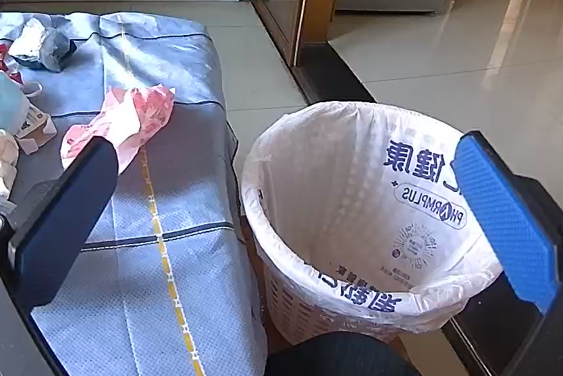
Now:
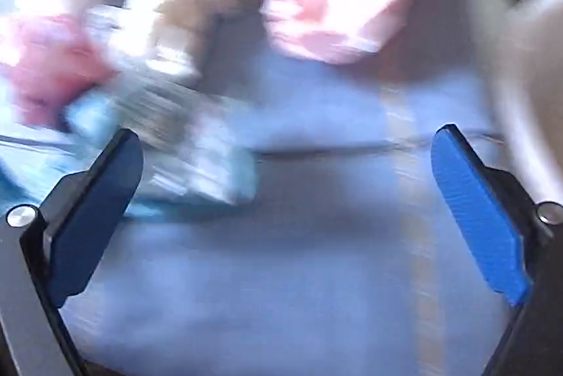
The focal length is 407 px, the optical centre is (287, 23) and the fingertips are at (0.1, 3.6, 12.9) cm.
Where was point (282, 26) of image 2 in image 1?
[72, 160]
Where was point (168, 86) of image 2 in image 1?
out of view
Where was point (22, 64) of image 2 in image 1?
out of view
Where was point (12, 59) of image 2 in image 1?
out of view
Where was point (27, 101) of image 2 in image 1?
out of view
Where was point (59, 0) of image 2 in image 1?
out of view
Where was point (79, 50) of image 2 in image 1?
out of view
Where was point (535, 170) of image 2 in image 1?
[267, 248]
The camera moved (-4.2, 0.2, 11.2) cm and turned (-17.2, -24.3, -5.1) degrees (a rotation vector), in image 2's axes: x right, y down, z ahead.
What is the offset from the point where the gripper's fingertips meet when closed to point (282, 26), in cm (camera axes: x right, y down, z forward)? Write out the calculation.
Match in image 1: (72, 160)
Lens distortion: too large to triangulate
Estimated depth ≈ 22.9 cm
Right of the camera = (x − centre x) × depth ÷ focal length = (282 − 287) × 22.9 ÷ 407 = -0.3 cm
Down from the camera = (y − centre y) × depth ÷ focal length = (26 − 23) × 22.9 ÷ 407 = 0.2 cm
From the fingertips = (right, down, depth) − fingertips = (-0.3, 0.2, 22.9) − (0.1, 3.6, 12.9) = (-0.4, -3.4, 10.0) cm
Between the fingers? no
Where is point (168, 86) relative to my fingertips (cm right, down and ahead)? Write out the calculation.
Match in image 1: out of view, so can't triangulate
Estimated depth ≈ 20.4 cm
Right of the camera ≈ -6.2 cm
Down from the camera ≈ 3.3 cm
From the fingertips = (right, down, depth) − fingertips = (-6.2, 3.3, 20.4) − (0.1, 3.6, 12.9) = (-6.3, -0.3, 7.5) cm
Between the fingers? no
